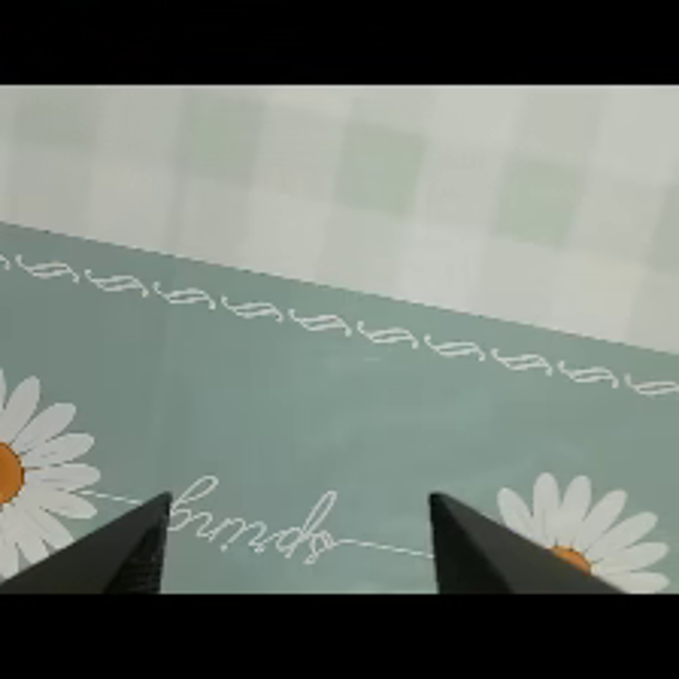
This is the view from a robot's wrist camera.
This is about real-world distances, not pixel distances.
How far would I have to move to get from point (368, 441) to point (262, 316) in a straight line?
87mm
In this image, is point (368, 441) over 300mm away from the camera? Answer yes or no.
Yes
Report the depth value at point (268, 444).
374mm
Distance between point (71, 201) and point (292, 222) please
112mm
